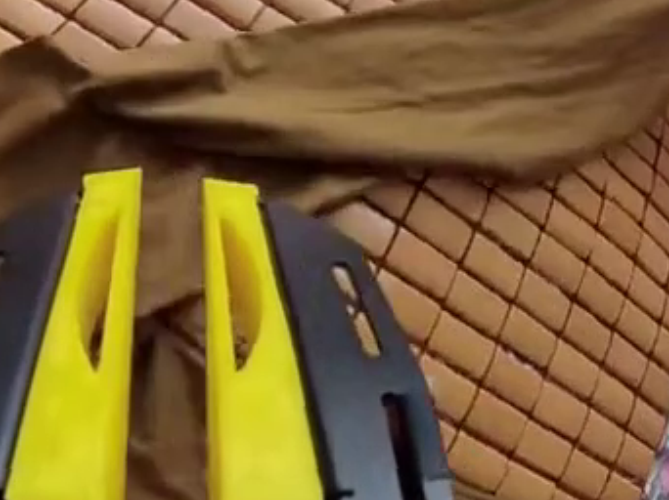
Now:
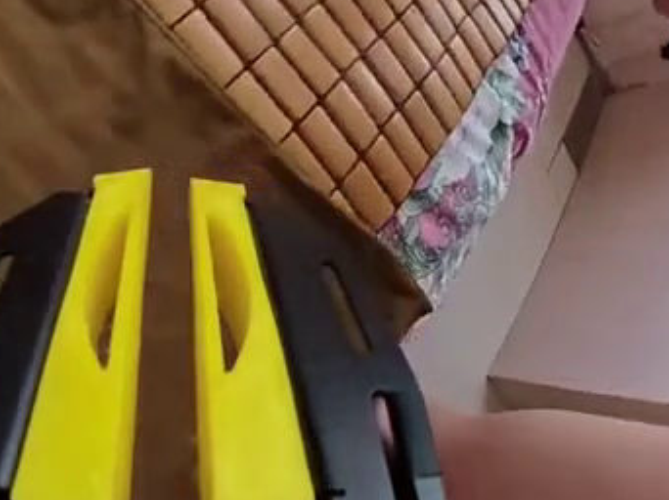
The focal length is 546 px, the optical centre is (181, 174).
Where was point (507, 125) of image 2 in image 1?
out of view
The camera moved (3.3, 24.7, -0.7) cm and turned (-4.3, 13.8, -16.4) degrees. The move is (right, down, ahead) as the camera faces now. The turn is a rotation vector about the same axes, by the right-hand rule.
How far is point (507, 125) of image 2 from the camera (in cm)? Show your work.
Match in image 1: out of view, so can't triangulate
Depth ~ 42.2 cm
